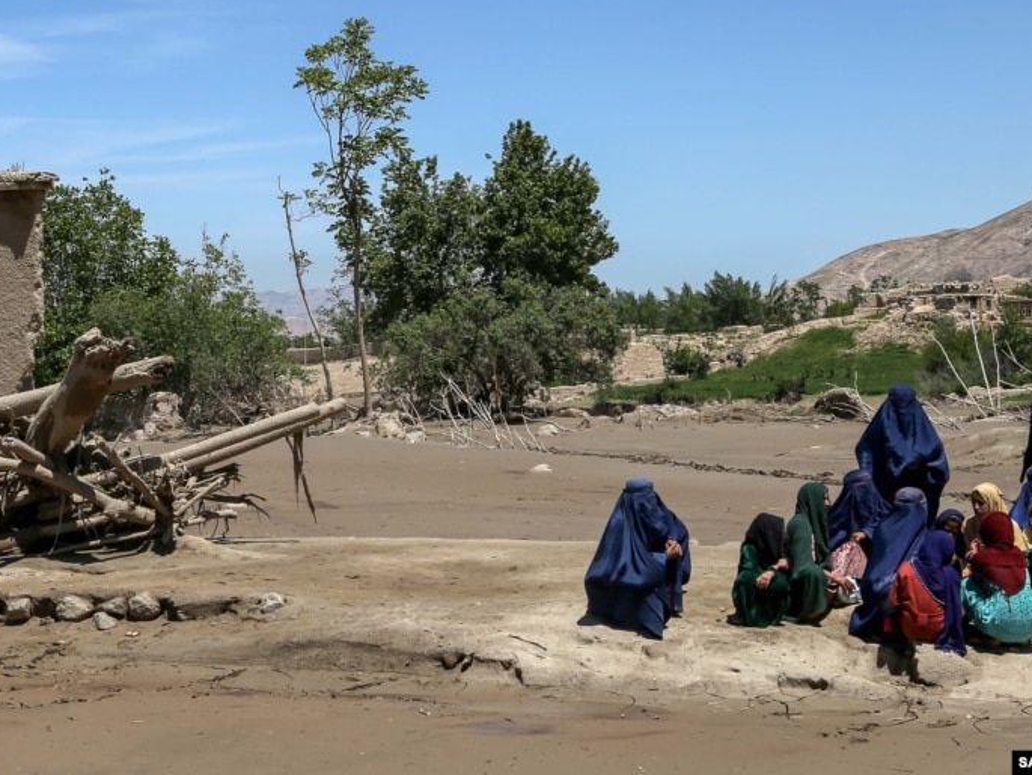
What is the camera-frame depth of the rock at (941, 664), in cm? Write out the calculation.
Edge pixels: (912, 657), (974, 676)
Actual span across the line of sight ~ 33.8 cm
Span in pixels = sqrt((974 - 912)**2 + (676 - 657)**2) = 65 px
Focal length ~ 1510 px
Distance = focal length * actual span / span in pixels = 1510 * 33.8 / 65 = 785.2 cm
